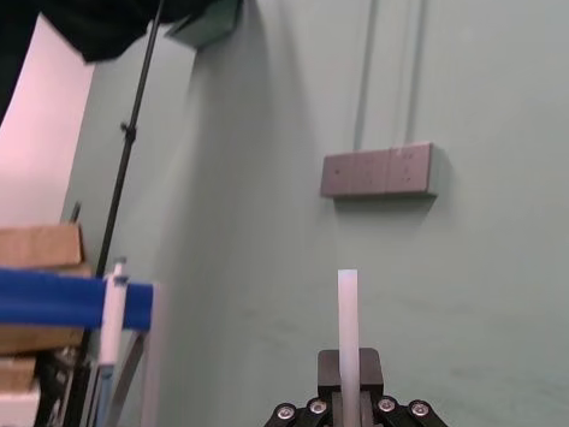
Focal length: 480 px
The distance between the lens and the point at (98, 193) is 229.0 cm.
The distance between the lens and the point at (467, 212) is 76.5 cm.
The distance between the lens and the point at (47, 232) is 184.3 cm.
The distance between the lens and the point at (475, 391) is 69.8 cm.
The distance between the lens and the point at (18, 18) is 127.4 cm.
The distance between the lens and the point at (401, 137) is 90.9 cm.
